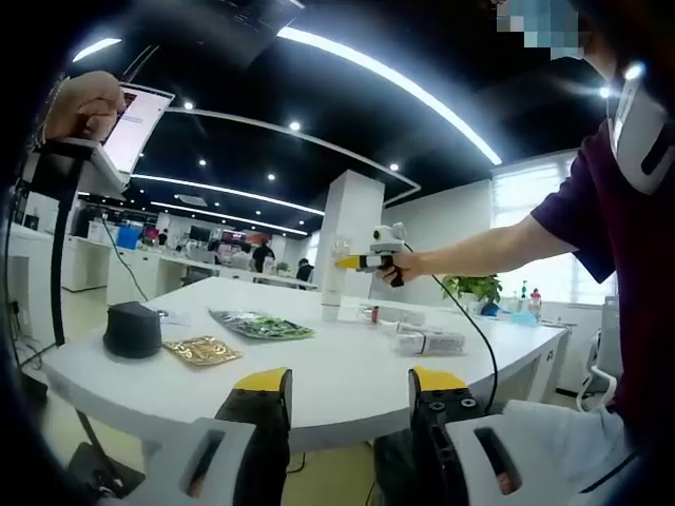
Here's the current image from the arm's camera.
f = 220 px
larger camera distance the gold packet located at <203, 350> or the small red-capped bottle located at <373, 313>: the small red-capped bottle
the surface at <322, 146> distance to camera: 2815 millimeters
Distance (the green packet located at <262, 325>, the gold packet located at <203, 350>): 140 millimeters
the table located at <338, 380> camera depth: 172 millimeters
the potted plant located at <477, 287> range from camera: 1042 millimeters
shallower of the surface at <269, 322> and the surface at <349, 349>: the surface at <349, 349>
